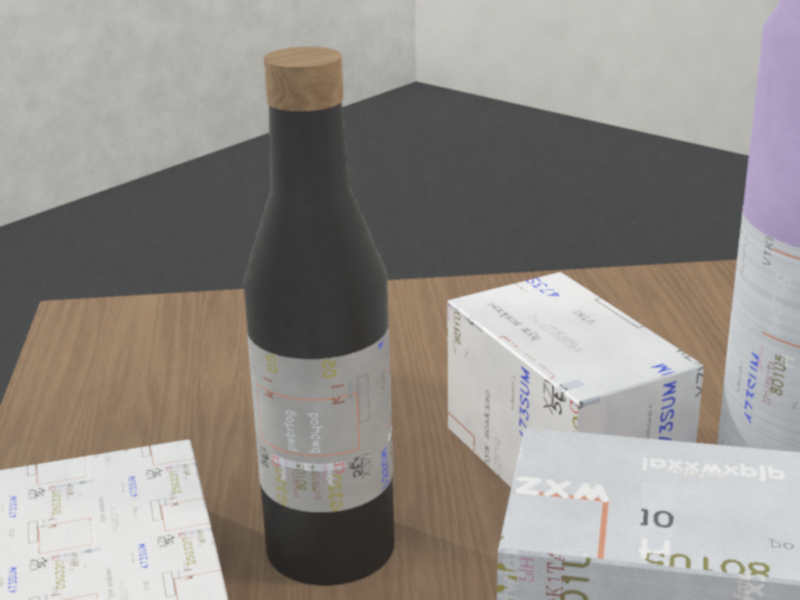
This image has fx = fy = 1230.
**Question:** What is the Euclidean distance between the box near (561, 371) and point (313, 301)? Roughly is fine.
**Answer:** 134 millimeters

**Question:** What's the as-the-crow-flies distance from the bottle near (318, 340) to point (597, 33)? Roughly is fine.
**Answer:** 3048 millimeters

**Question:** The box near (561, 371) is less than 300 millimeters from camera, true? True or false?
**Answer:** false

